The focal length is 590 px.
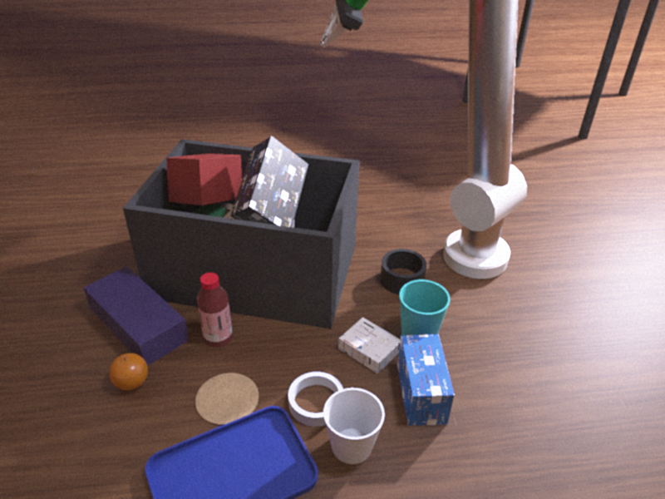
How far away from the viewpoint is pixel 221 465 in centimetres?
90.4

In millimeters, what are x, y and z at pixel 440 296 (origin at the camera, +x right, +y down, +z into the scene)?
(196, 85, 1074)

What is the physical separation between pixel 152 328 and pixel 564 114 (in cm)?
144.0

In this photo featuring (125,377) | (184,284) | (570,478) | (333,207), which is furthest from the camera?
(333,207)

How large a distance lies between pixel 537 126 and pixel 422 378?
44.51 inches

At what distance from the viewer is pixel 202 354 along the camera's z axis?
1.078 meters

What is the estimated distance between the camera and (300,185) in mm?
1138

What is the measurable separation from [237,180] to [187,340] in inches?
12.83

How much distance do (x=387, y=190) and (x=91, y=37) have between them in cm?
151.8

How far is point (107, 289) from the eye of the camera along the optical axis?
44.27 inches

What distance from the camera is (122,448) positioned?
92.7 cm

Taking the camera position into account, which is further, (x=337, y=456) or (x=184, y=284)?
(x=184, y=284)

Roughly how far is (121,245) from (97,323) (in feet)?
0.779

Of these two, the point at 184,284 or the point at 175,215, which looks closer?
the point at 175,215

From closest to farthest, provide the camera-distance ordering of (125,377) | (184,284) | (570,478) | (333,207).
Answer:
1. (570,478)
2. (125,377)
3. (184,284)
4. (333,207)

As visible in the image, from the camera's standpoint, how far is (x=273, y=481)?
0.885 metres

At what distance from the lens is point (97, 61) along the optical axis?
7.023ft

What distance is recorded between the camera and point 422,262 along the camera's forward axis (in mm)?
1216

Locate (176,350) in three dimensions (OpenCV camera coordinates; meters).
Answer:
(-0.284, 0.184, 1.085)

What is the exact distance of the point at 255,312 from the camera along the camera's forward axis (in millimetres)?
1146

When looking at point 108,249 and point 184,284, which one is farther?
point 108,249

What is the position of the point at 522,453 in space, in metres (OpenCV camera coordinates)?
(0.297, 0.319, 0.931)

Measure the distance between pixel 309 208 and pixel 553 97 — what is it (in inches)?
43.79
